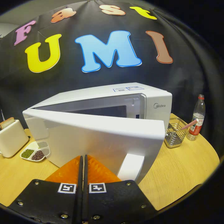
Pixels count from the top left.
Between the microwave door located at (x=99, y=140) and the spot at pixel (x=36, y=93), the one that comes first in depth is the microwave door located at (x=99, y=140).
The depth at the cream toaster located at (x=8, y=138) is 27 centimetres.
From where the picture was taken, the shallow white divided dish located at (x=35, y=152) is about 33 centimetres away.
The camera's distance to the spot at pixel (x=18, y=88) is greater than its distance to the chunky white handle located at (x=131, y=166) by 39 centimetres.
